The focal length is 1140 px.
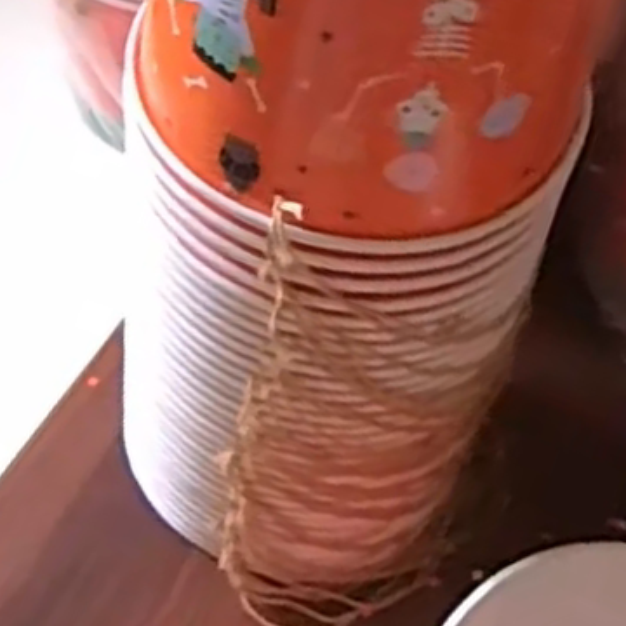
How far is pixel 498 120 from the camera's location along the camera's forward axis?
338 millimetres

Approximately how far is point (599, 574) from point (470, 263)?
0.191 m

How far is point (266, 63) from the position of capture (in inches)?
12.60

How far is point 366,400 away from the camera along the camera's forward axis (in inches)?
16.96

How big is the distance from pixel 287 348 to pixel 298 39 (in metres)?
0.127

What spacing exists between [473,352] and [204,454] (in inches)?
4.87

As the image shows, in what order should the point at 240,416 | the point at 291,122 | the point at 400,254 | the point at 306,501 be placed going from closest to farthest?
the point at 291,122, the point at 400,254, the point at 240,416, the point at 306,501

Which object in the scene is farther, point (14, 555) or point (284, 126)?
point (14, 555)

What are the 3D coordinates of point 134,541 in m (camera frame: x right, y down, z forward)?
(-0.089, 0.113, 0.572)

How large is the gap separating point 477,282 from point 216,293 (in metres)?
0.091

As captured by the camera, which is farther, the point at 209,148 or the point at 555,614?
the point at 555,614

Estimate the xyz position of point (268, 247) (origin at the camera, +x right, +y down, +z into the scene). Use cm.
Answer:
(-1.4, -2.1, 36.3)

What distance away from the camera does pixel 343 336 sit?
1.306 feet

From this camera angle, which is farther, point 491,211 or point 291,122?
point 491,211

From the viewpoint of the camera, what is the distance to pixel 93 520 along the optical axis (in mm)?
574

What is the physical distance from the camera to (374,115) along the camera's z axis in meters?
0.324

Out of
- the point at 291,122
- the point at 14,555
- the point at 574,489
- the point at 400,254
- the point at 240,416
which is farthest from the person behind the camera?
the point at 574,489

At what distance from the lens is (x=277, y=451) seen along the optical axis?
46.1 cm

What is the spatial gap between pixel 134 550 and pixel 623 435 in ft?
0.897

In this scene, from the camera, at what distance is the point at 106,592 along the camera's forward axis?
21.89 inches

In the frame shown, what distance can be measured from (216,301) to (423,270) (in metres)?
0.075

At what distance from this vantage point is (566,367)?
2.194 ft

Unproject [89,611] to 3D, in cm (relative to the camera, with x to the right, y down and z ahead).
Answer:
(-10.6, 14.1, 54.9)
